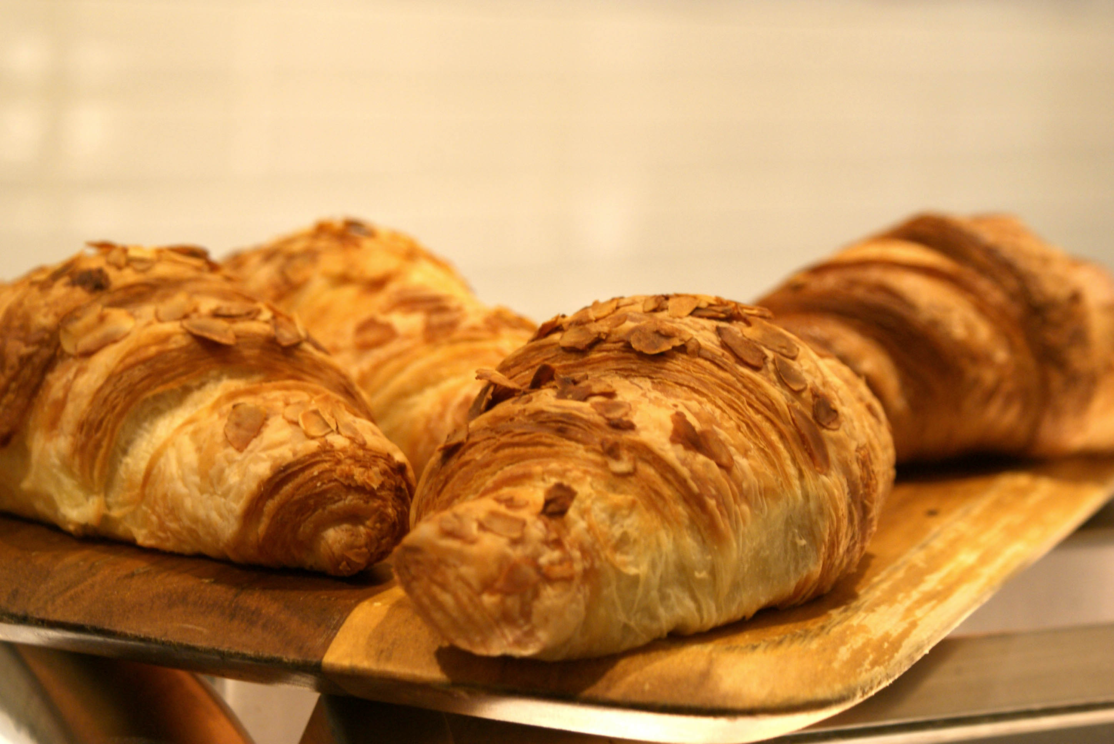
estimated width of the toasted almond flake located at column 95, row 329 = 11 mm
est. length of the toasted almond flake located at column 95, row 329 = 20 mm
